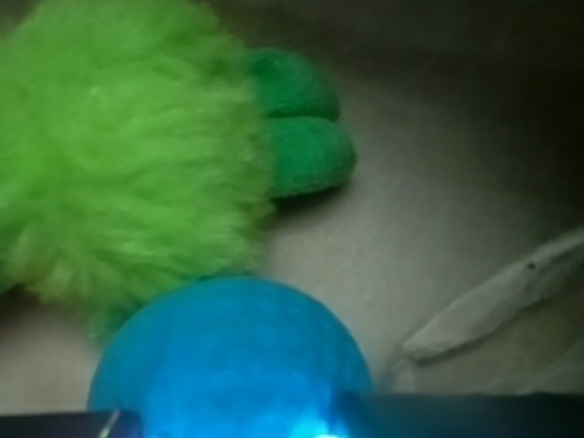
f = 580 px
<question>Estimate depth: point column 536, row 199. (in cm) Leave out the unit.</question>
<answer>9.8</answer>
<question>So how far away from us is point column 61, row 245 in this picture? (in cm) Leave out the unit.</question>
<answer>6.6</answer>
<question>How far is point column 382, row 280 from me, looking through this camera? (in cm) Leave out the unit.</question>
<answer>9.6</answer>
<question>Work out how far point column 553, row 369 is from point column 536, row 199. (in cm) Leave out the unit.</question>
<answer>2.7</answer>
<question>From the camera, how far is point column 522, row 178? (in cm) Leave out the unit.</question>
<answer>9.8</answer>
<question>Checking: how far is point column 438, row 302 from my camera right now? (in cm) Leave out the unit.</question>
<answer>9.5</answer>
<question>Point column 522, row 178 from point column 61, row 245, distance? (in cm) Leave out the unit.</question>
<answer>7.3</answer>
